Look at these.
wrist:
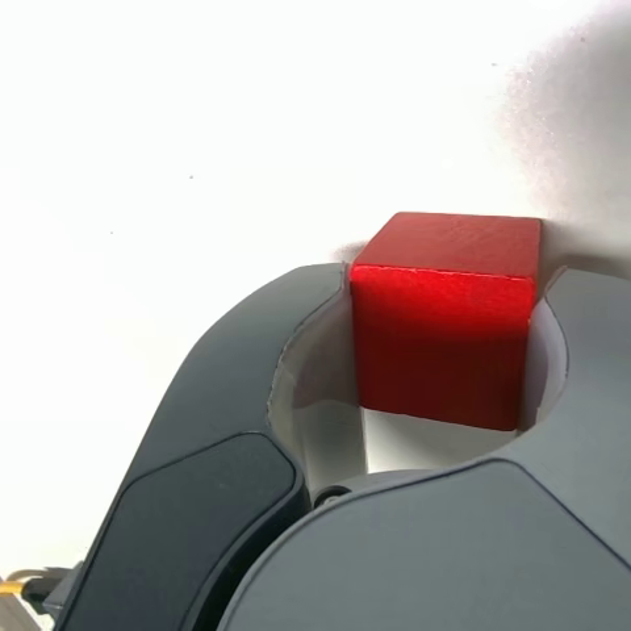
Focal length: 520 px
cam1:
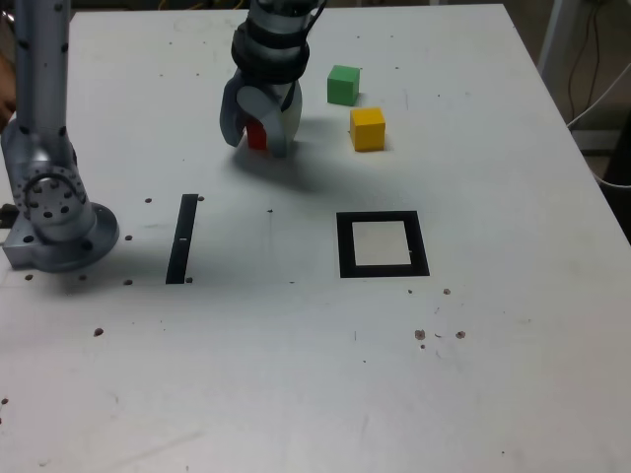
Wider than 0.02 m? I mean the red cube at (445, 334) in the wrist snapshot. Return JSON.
{"estimate": true}
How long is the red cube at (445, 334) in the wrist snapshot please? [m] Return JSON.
{"estimate_m": 0.053}
